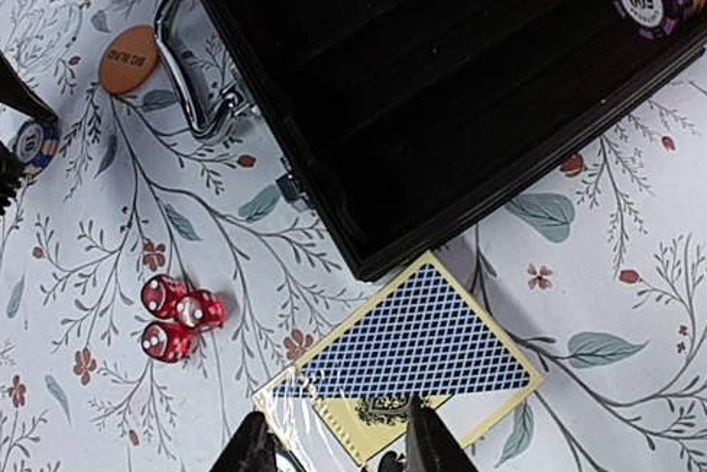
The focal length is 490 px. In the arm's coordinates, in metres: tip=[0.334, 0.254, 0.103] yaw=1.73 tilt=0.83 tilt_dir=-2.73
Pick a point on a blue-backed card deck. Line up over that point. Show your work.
Blue-backed card deck: pixel (422, 340)
Spot straight below the gripper: (397, 397)
Offset right in the picture ≈ 0.010 m
Offset up in the picture ≈ 0.020 m
Picture right, in the arm's axes = (cos(yaw), sin(yaw)) = (cos(1.73), sin(1.73)) = (-0.159, 0.987)
Picture up, in the arm's axes = (-sin(yaw), cos(yaw)) = (-0.987, -0.159)
Move = offset right × picture right + offset up × picture up = 0.010 × (-0.159, 0.987) + 0.020 × (-0.987, -0.159) = (-0.021, 0.007) m
Target = tip + move = (0.334, 0.254) + (-0.021, 0.007) = (0.313, 0.261) m
Length of the move = √((-0.021)² + 0.007²) = 0.022 m
Lined up to begin with (within 0.02 m)? 0.022 ≥ 0.02, so no
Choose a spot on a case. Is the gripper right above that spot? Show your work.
Case: pixel (420, 83)
Spot straight below the gripper: (397, 397)
Offset right in the picture ≈ 0.017 m
Offset up in the picture ≈ 0.119 m
Picture right, in the arm's axes = (cos(yaw), sin(yaw)) = (cos(1.73), sin(1.73)) = (-0.159, 0.987)
Picture up, in the arm's axes = (-sin(yaw), cos(yaw)) = (-0.987, -0.159)
Move = offset right × picture right + offset up × picture up = 0.017 × (-0.159, 0.987) + 0.119 × (-0.987, -0.159) = (-0.120, -0.002) m
Target = tip + move = (0.334, 0.254) + (-0.120, -0.002) = (0.214, 0.252) m
Length of the move = √((-0.120)² + (-0.002)²) = 0.120 m
Lined up (within 0.02 m)? 0.120 ≥ 0.02, so no
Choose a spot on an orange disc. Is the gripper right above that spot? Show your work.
Orange disc: pixel (130, 58)
Spot straight below the gripper: (397, 397)
Offset right in the picture ≈ -0.153 m
Offset up in the picture ≈ 0.186 m
Picture right, in the arm's axes = (cos(yaw), sin(yaw)) = (cos(1.73), sin(1.73)) = (-0.159, 0.987)
Picture up, in the arm's axes = (-sin(yaw), cos(yaw)) = (-0.987, -0.159)
Move = offset right × picture right + offset up × picture up = -0.153 × (-0.159, 0.987) + 0.186 × (-0.987, -0.159) = (-0.159, -0.181) m
Target = tip + move = (0.334, 0.254) + (-0.159, -0.181) = (0.175, 0.073) m
Length of the move = √((-0.159)² + (-0.181)²) = 0.241 m
Lined up (within 0.02 m)? 0.241 ≥ 0.02, so no
